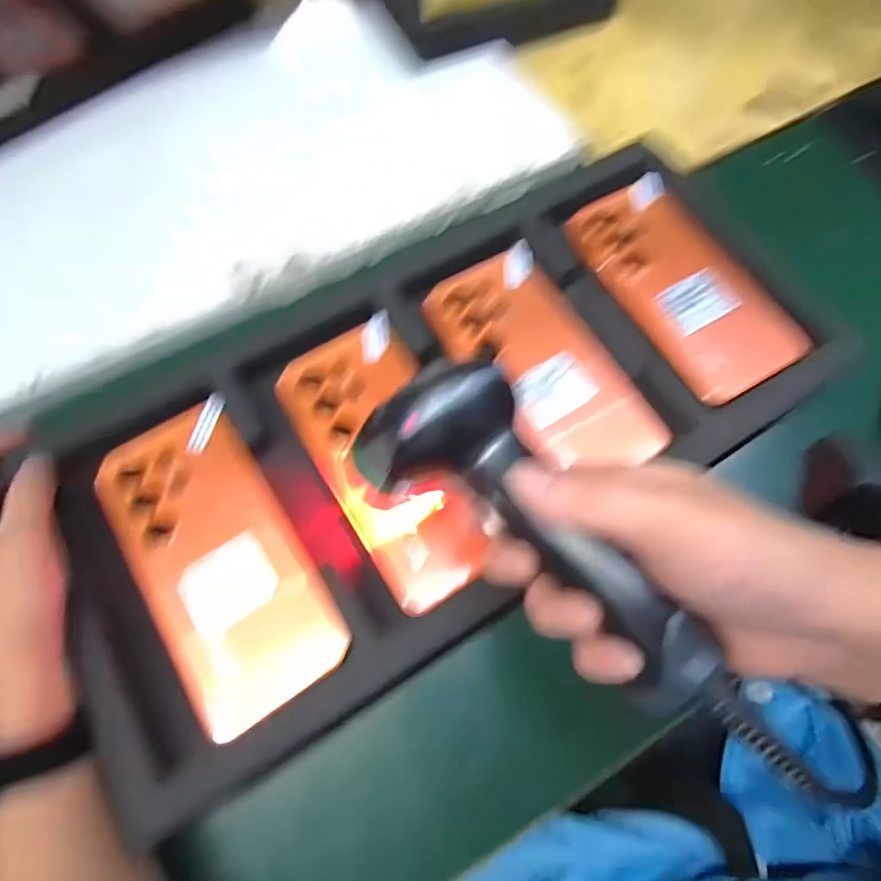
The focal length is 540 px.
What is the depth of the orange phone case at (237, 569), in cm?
29.8
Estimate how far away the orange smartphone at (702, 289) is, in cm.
37.4
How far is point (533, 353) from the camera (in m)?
0.342
